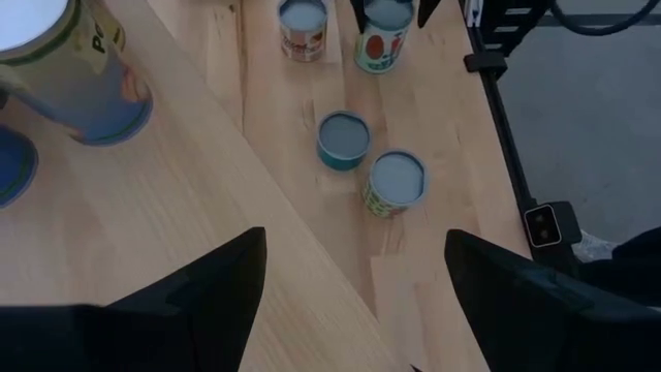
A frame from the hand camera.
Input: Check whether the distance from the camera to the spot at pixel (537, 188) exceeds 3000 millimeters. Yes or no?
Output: No
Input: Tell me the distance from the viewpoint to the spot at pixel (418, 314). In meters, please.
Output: About 0.367 meters
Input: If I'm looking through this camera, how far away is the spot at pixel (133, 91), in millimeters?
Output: About 236 millimeters
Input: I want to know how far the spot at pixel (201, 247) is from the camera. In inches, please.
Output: About 9.1 inches
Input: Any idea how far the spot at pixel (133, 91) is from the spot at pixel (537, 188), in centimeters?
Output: About 139.5 centimeters
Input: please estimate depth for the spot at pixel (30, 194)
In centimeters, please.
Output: About 23.3 centimeters
